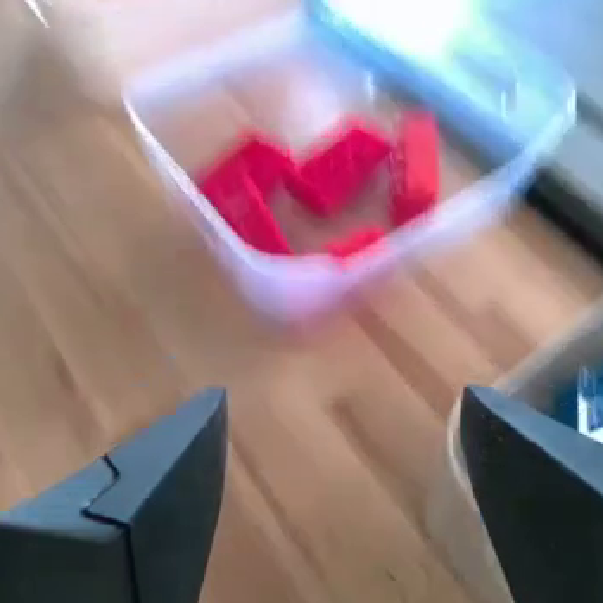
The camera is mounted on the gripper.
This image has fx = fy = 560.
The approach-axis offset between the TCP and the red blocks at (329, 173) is 23.7 centimeters.
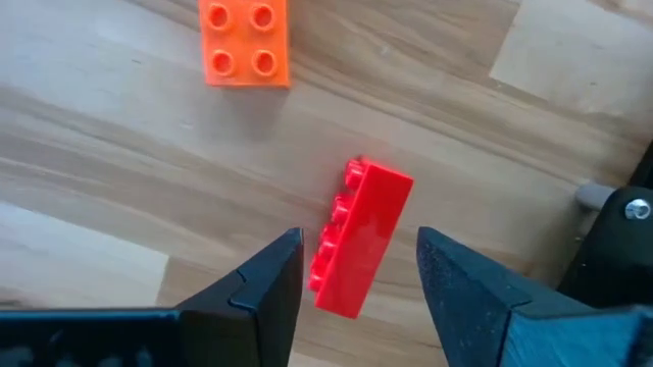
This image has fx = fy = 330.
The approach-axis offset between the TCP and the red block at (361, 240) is 2.1 centimeters.
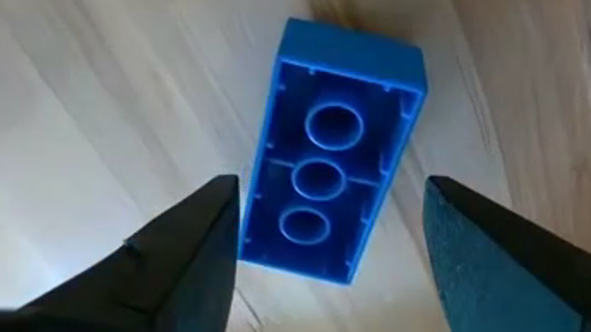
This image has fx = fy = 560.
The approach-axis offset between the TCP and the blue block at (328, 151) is 2.2 centimeters.
